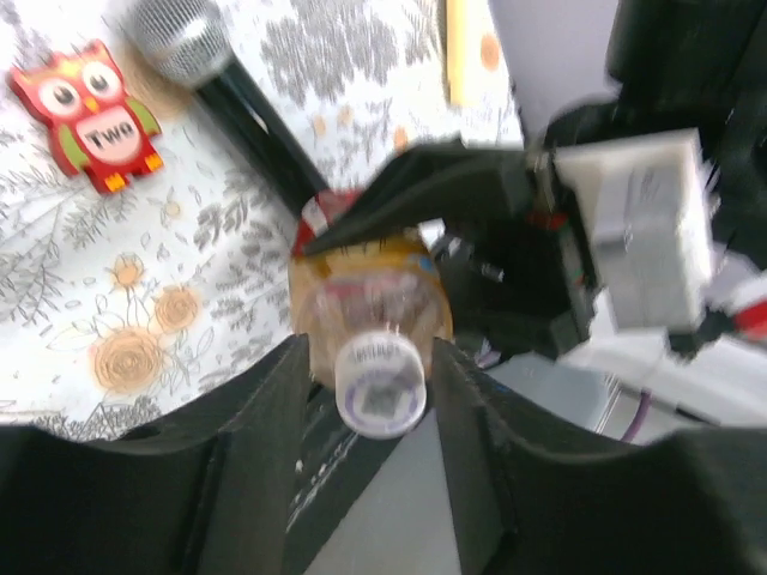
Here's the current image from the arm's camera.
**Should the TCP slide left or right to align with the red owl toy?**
Left.

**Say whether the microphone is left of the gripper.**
Yes.

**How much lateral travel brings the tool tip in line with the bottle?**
1 mm left.

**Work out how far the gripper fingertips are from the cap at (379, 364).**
6 mm.

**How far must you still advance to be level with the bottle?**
31 mm.

